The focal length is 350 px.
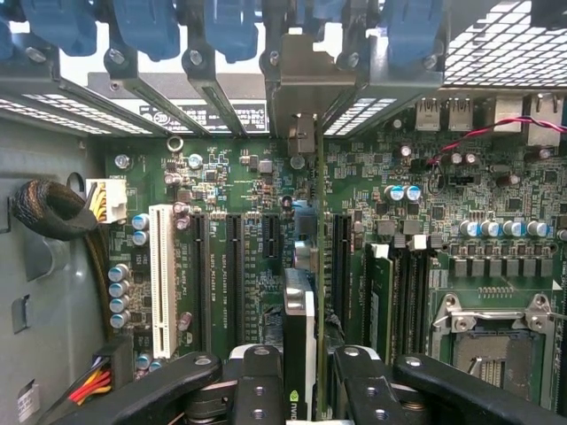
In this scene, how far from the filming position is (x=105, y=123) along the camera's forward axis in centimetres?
15.5

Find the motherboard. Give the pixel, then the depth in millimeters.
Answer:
[249, 222], 203 millimeters

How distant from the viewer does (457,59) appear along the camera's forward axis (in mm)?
129

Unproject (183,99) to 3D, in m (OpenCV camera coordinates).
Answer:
(-0.056, -0.067, 0.198)

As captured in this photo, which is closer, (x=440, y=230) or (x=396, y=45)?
(x=396, y=45)

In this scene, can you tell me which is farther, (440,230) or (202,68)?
(440,230)

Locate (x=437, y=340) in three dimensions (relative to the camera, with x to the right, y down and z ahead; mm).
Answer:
(94, 75, 210)

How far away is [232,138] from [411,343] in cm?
16.2

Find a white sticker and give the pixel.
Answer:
[208,114]

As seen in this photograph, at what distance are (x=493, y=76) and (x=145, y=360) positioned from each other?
22.9 centimetres

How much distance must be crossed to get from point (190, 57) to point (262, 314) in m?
0.155

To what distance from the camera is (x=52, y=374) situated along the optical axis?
165mm

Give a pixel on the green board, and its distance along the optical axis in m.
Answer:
(258, 266), 0.206 m

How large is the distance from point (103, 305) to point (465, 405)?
0.191 meters

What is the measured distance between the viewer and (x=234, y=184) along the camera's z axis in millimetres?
201

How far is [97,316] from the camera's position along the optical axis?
0.661 ft

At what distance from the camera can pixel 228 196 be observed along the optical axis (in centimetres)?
20.2

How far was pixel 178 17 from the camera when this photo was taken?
8.3 cm

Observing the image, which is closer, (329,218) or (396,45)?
(396,45)

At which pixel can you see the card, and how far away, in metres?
[300, 355], 0.125 metres

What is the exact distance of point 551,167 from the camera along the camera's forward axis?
20.4 centimetres
